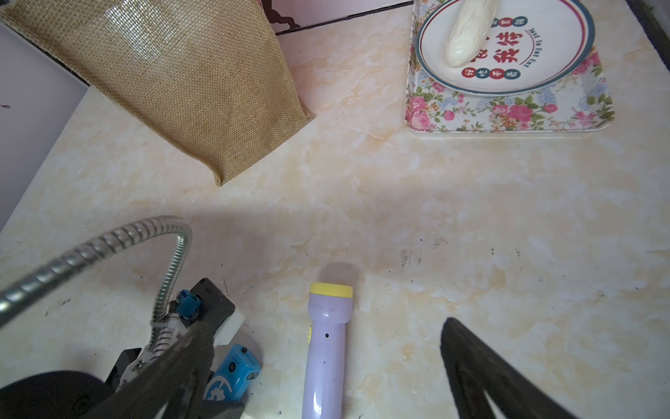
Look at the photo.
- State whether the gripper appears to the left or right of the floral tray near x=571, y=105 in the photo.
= left
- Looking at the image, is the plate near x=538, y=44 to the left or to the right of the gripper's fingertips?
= right
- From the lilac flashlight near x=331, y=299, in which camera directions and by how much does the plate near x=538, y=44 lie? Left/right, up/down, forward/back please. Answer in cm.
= right 28.0, then up 28.5, then forward 8.3
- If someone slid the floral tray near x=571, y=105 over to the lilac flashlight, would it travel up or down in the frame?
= down
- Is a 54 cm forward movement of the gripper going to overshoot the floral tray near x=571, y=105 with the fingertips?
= Yes.
